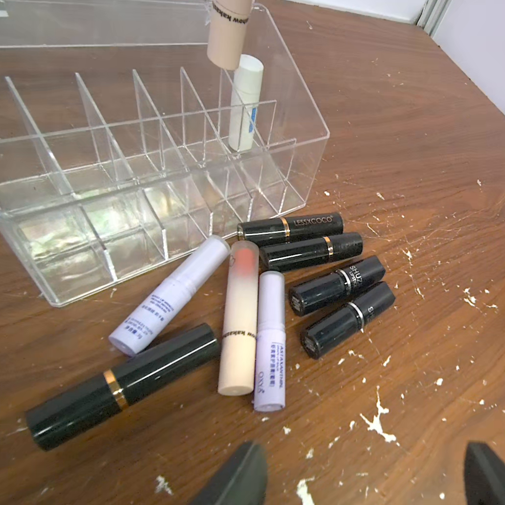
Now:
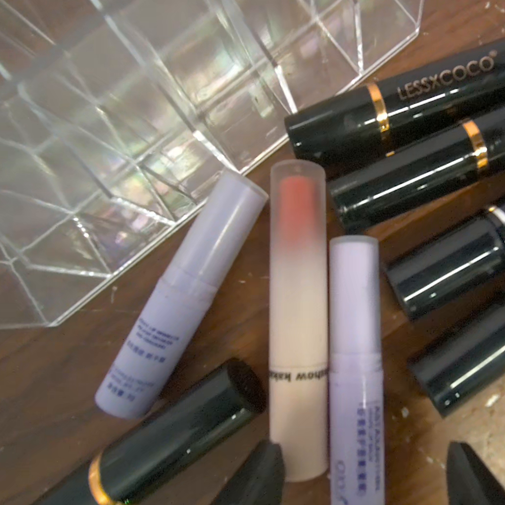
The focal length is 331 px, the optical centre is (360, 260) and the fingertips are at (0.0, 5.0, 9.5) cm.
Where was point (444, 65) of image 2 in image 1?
[313, 217]
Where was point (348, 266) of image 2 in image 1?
[271, 284]
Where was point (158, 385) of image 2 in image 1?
[154, 335]
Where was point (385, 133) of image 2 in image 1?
[287, 237]
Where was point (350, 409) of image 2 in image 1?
[267, 345]
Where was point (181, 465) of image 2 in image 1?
[173, 376]
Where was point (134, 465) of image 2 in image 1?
[142, 371]
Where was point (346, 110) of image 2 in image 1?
[271, 225]
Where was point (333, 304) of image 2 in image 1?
[262, 302]
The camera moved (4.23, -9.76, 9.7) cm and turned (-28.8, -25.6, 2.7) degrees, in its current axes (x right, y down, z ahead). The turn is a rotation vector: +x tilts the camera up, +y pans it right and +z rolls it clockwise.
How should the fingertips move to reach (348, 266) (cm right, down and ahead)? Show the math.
Match in image 1: (271, 284)
Lens distortion: small
With the camera's turn undone = (271, 284) rotated by (28.8, 25.6, -2.7) degrees = (421, 107)
Parallax in y = 107 − 266 = -159 px
Pixels from centre = 107 − 260 = -153 px
Depth = (focal length × move down − pixels from centre × move ahead) ÷ parallax = (331 × (-9.76) − (-153) × 9.7) ÷ (-159) = (-3230.56 − (-1484.1)) ÷ (-159) = -1746.46 ÷ (-159) = 11.0 cm
Right of the camera = (x − centre x) × depth ÷ focal length = (348 − 360) × 11.0 ÷ 331 = -0.4 cm
Down from the camera = (y − centre y) × depth ÷ focal length = (266 − 260) × 11.0 ÷ 331 = 0.2 cm
From the fingertips = (right, down, depth) − fingertips = (-0.4, 0.2, 11.0) − (0.0, 5.0, 9.5) = (-0.4, -4.8, 1.5) cm
Between the fingers? no
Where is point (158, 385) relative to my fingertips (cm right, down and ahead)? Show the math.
Match in image 1: (154, 335)
Lens distortion: small
With the camera's turn undone = (154, 335) rotated by (28.8, 25.6, -2.7) degrees = (324, 169)
Parallax in y = 169 − 385 = -216 px
Pixels from centre = 169 − 260 = -91 px
Depth = (focal length × move down − pixels from centre × move ahead) ÷ parallax = (331 × (-9.76) − (-91) × 9.7) ÷ (-216) = (-3230.56 − (-882.7)) ÷ (-216) = -2347.86 ÷ (-216) = 10.9 cm
Right of the camera ≈ -6.7 cm
Down from the camera ≈ 3.8 cm
From the fingertips = (right, down, depth) − fingertips = (-6.7, 3.8, 10.9) − (0.0, 5.0, 9.5) = (-6.7, -1.2, 1.4) cm
Between the fingers? no
